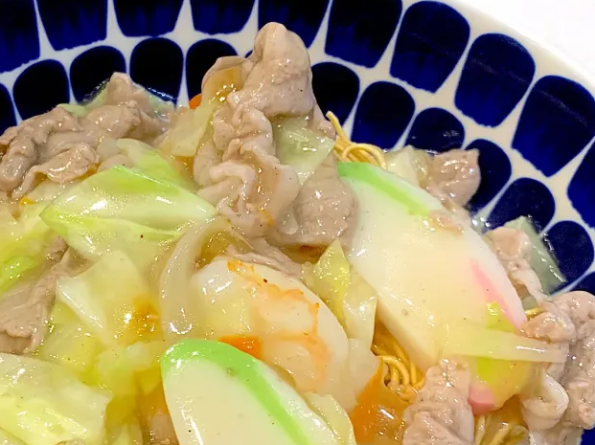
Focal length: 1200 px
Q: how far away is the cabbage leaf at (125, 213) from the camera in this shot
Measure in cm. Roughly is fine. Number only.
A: 25
